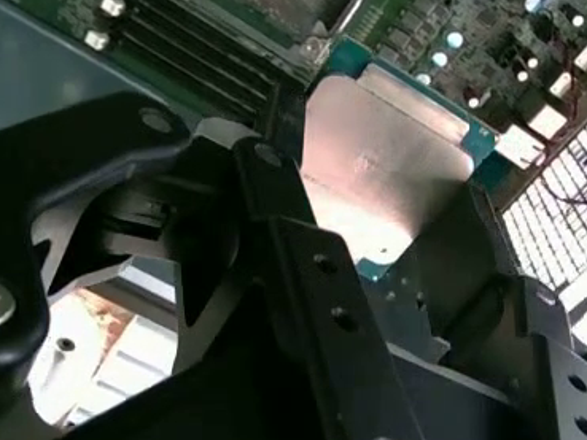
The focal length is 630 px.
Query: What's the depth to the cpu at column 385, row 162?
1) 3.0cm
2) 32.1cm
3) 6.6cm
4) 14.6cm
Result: 4
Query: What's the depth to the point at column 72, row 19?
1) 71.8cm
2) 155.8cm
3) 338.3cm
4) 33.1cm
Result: 4
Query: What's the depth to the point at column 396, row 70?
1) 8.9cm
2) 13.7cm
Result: 2
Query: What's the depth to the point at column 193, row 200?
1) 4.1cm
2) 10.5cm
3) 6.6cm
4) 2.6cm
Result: 2
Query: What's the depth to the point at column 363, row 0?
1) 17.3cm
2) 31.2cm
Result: 2
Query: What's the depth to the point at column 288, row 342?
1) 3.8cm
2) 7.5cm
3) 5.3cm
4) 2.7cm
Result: 2
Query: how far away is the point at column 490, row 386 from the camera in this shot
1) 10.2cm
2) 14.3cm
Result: 1
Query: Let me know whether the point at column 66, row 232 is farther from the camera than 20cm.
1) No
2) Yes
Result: 1
